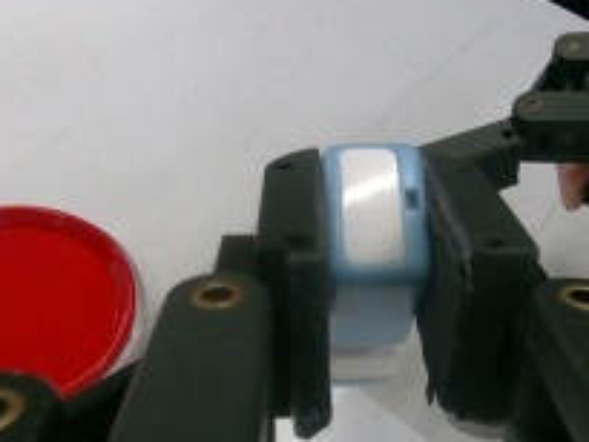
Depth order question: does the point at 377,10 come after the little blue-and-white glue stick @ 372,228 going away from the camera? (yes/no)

yes

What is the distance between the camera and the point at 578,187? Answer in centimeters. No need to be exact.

18 cm

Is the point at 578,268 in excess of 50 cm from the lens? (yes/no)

no

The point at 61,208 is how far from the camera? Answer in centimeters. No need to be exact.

23 cm

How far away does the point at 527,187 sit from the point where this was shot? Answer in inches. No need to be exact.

12 in

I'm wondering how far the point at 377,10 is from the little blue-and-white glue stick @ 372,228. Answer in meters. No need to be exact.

0.30 m

